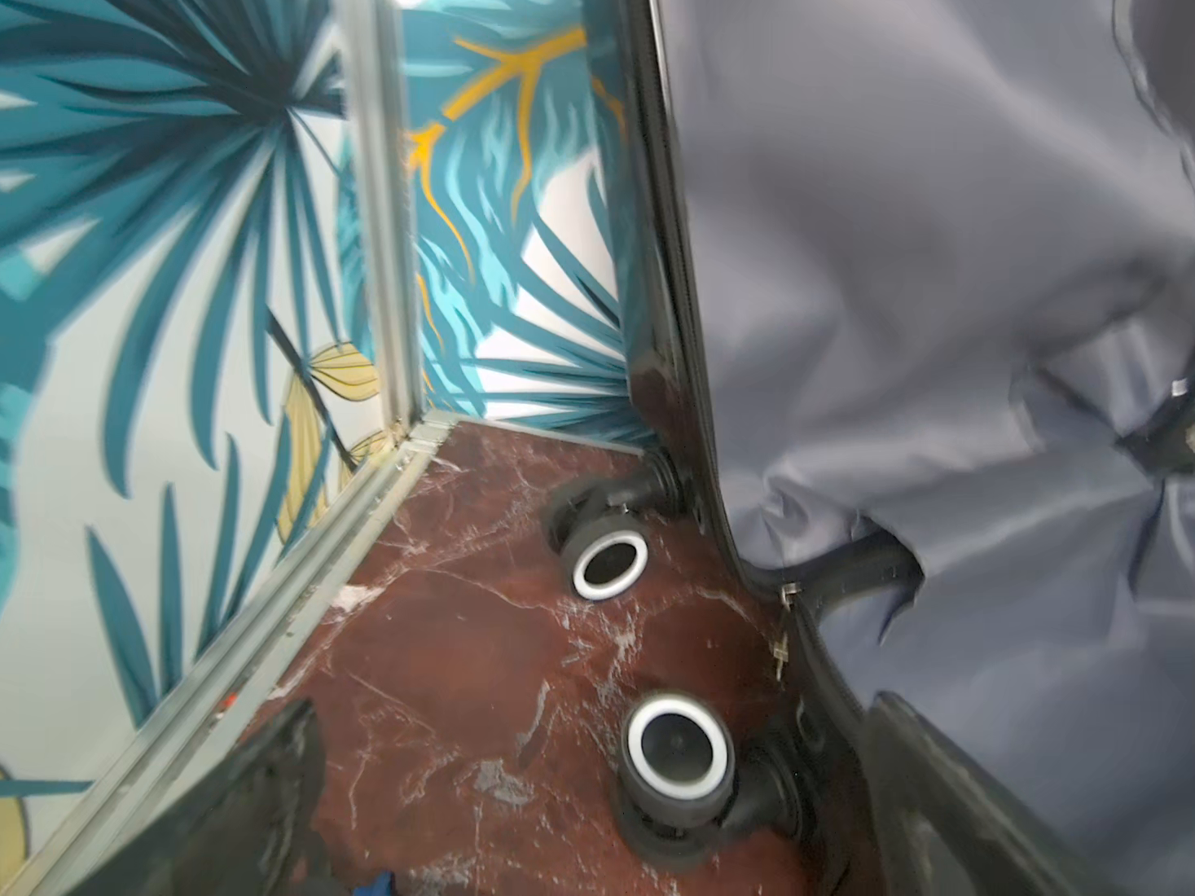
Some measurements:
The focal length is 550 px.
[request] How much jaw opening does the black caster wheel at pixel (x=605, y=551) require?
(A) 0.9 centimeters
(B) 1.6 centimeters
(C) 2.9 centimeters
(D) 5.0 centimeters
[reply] (D) 5.0 centimeters
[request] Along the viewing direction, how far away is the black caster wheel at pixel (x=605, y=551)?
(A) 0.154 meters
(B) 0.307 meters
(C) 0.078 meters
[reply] (B) 0.307 meters
